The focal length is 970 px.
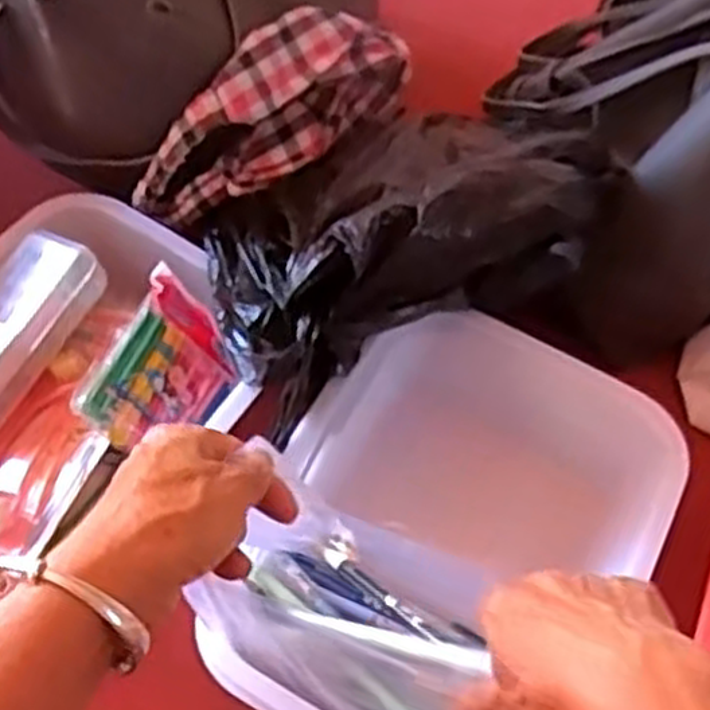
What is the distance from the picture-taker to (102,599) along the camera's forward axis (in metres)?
0.307

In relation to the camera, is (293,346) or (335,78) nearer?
(293,346)

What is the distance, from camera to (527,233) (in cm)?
60.2

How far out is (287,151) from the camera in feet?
2.289

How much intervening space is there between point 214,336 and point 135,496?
32.0 centimetres

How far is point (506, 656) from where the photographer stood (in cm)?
39.1

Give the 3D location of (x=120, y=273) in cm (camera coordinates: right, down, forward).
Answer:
(-16.8, -5.8, 69.4)

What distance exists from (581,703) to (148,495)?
171 mm

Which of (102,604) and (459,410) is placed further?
(459,410)

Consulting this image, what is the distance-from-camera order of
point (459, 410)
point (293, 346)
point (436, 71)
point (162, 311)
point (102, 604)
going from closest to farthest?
point (102, 604) → point (293, 346) → point (162, 311) → point (459, 410) → point (436, 71)

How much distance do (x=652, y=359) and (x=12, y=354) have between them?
0.449m

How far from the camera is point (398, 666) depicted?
1.596 feet

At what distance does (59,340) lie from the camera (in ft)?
2.094

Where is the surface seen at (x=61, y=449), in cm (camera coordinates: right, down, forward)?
(-18.7, 5.9, 60.0)

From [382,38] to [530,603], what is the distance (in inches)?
17.46

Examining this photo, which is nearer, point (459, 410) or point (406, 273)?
point (406, 273)

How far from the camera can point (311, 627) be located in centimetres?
49.3

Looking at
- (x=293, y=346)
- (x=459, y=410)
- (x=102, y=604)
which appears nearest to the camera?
(x=102, y=604)

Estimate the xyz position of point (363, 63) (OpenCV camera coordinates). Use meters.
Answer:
(0.002, -0.194, 0.705)

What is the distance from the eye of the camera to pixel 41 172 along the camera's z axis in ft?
2.542

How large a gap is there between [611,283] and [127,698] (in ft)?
1.399

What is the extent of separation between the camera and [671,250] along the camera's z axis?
0.682 m

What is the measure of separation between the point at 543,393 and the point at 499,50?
326 mm
